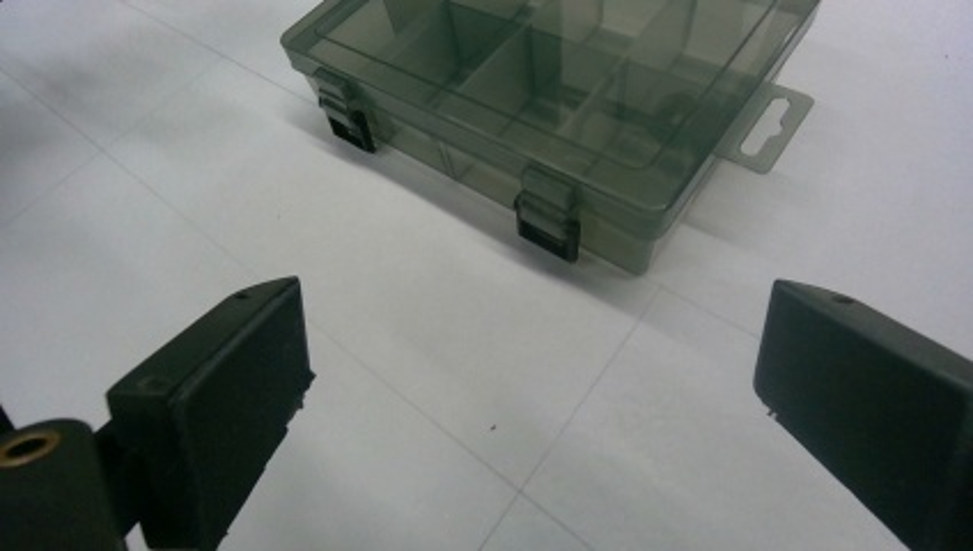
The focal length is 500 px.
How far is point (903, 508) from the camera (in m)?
0.07
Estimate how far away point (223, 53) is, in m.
0.32
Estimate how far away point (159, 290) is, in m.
0.23
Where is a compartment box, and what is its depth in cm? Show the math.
Location: (542, 67)
Endpoints: (340, 136), (788, 136)
Apparent size = 788 - 340 = 448 px
Real size: about 19.7 cm
Depth = focal length * real size / apparent size = 500 * 19.7 / 448 = 22.0 cm
